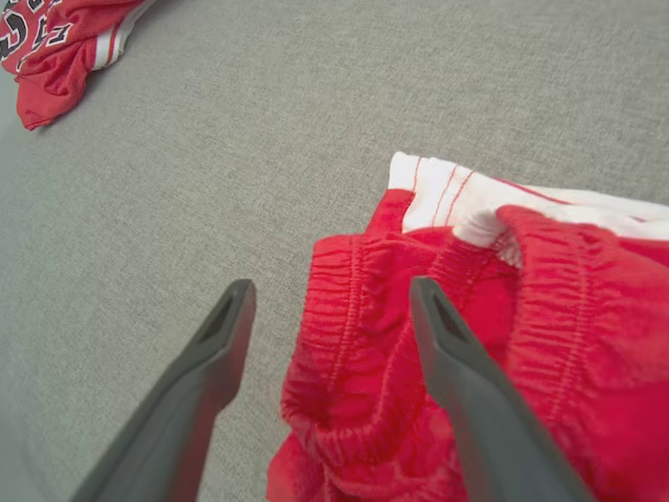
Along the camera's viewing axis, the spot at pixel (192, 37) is 0.28 m out.
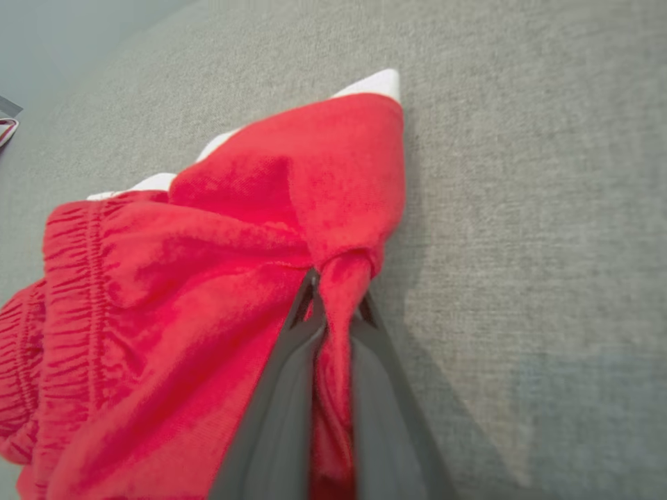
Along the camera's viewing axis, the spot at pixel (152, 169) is 0.18 m out.
